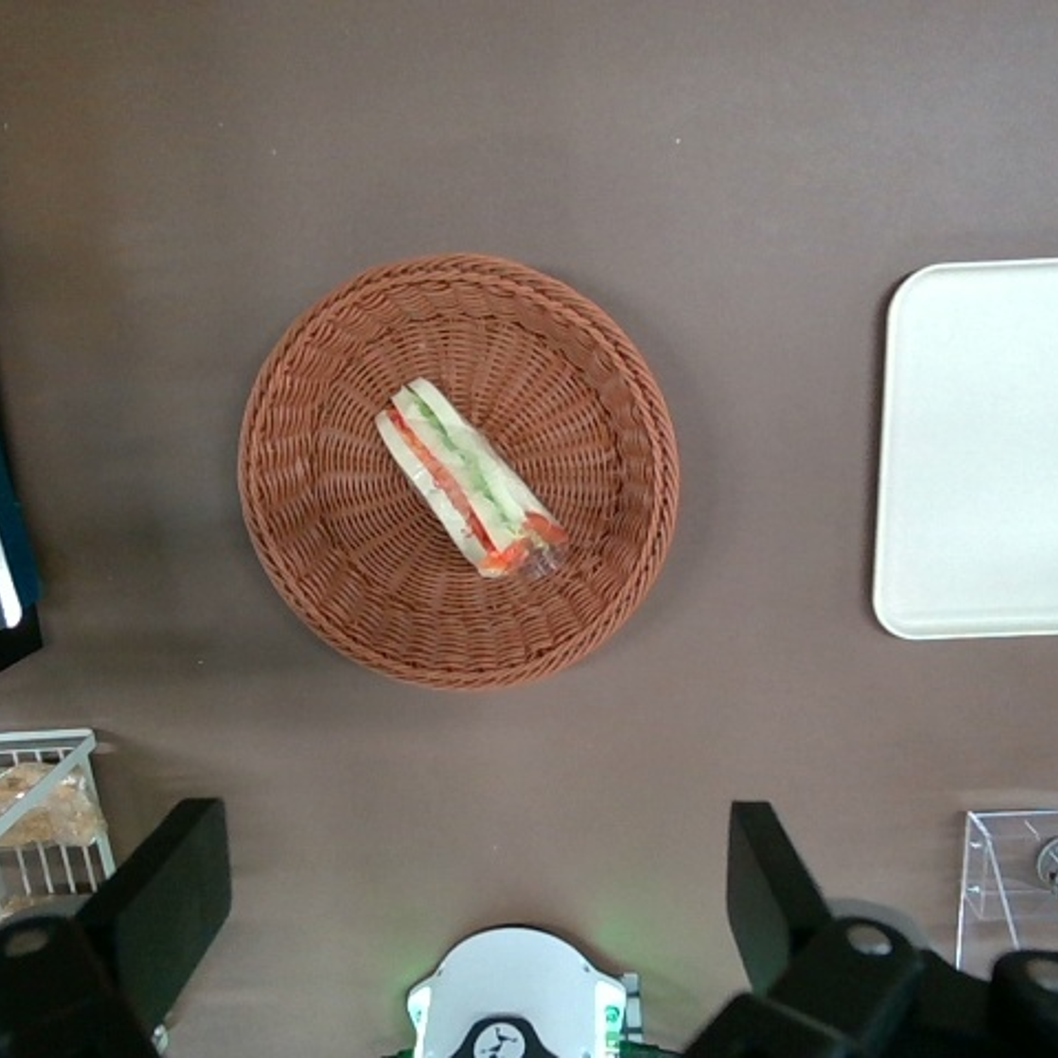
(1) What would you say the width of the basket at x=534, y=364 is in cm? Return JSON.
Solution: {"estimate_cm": 29.2}
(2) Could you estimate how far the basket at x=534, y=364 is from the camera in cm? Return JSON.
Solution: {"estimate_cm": 58.2}
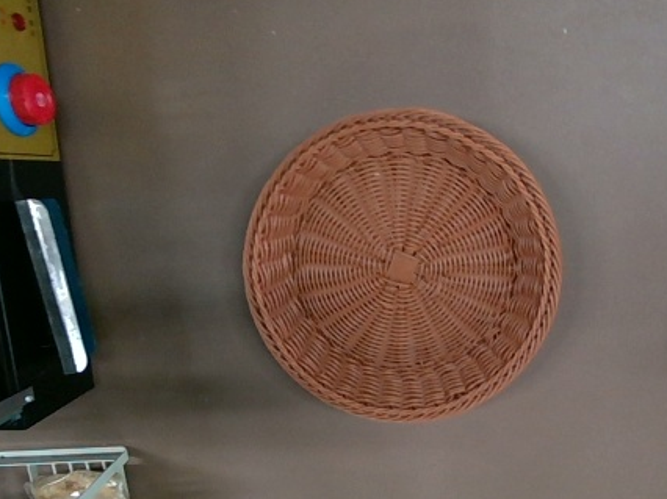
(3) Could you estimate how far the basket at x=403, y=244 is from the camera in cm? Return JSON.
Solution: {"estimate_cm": 59.4}
